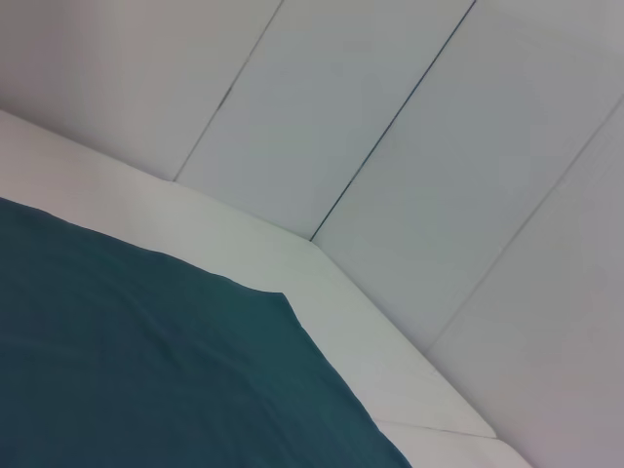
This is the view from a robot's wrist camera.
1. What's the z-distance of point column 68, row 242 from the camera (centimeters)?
61.2 cm
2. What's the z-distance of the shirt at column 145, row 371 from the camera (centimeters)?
49.8 cm
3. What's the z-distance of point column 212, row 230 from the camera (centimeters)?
94.9 cm
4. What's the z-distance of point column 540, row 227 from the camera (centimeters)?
100.1 cm
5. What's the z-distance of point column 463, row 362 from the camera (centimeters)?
102.8 cm
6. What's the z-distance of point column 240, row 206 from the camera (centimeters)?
116.8 cm
